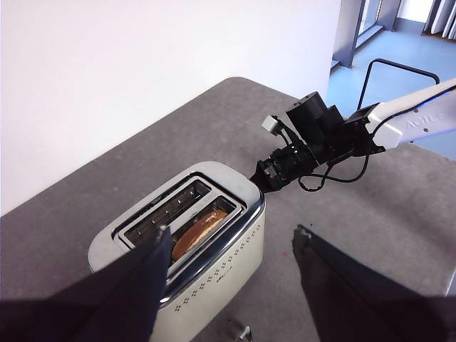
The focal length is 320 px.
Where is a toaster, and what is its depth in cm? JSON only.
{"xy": [206, 277], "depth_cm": 42.3}
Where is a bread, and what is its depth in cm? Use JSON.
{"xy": [208, 222], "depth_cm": 45.7}
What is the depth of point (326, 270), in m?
0.097
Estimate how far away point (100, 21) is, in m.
0.689
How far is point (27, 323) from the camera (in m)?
0.052
